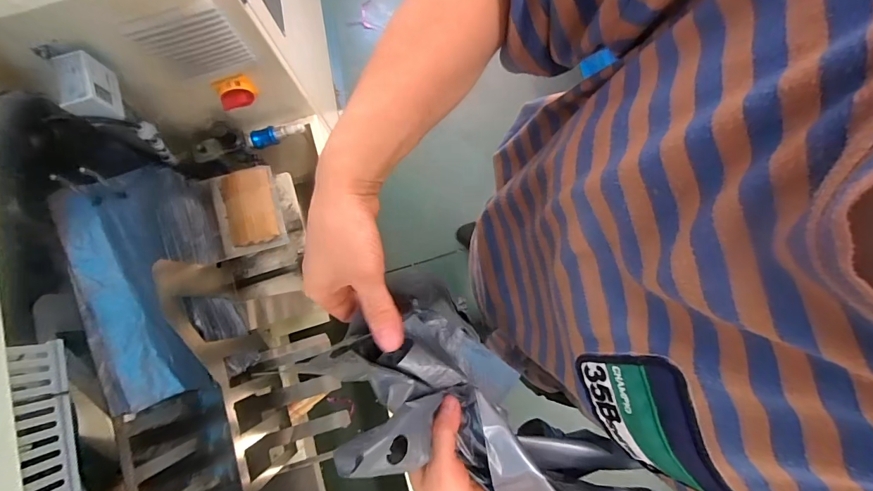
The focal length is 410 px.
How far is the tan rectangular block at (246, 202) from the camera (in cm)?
79.3
